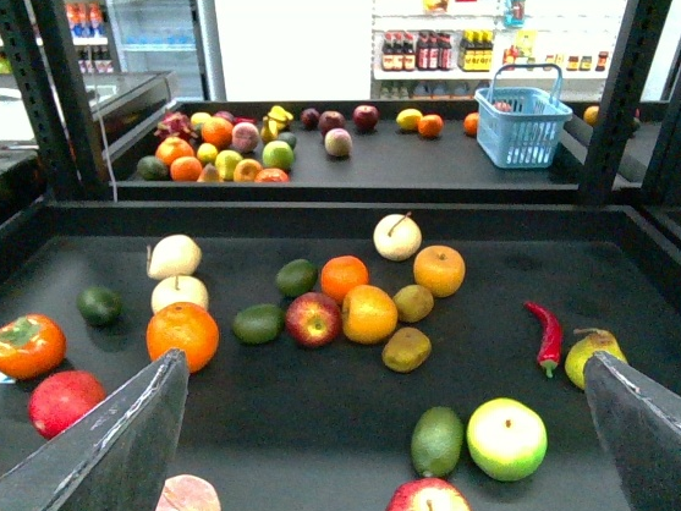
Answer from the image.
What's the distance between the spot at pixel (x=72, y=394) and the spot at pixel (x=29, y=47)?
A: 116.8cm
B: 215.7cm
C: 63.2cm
C

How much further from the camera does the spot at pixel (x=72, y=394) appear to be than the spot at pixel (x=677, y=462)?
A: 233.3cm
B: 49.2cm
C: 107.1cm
B

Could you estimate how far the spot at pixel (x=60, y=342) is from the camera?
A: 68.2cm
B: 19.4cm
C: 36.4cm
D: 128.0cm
A

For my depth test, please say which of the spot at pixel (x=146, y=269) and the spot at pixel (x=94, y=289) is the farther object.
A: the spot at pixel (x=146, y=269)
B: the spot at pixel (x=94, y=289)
A

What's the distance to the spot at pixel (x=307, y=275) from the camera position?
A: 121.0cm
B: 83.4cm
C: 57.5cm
B

